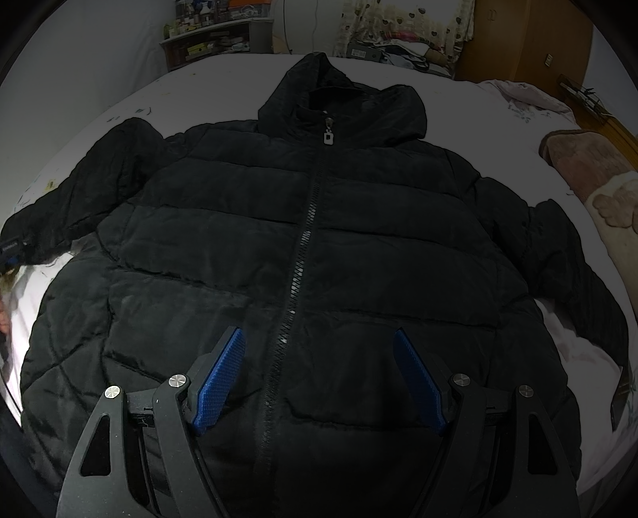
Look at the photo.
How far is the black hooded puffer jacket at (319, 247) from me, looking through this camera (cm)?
20
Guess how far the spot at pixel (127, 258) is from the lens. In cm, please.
18
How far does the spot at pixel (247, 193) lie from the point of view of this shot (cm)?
22
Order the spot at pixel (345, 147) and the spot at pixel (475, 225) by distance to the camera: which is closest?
spot at pixel (475, 225)
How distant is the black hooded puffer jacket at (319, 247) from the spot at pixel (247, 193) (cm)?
9
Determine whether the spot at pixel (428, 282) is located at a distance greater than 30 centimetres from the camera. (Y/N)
N
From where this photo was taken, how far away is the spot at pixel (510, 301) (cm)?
17
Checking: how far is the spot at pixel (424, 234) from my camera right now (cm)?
20
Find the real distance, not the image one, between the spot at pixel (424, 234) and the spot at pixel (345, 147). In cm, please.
16
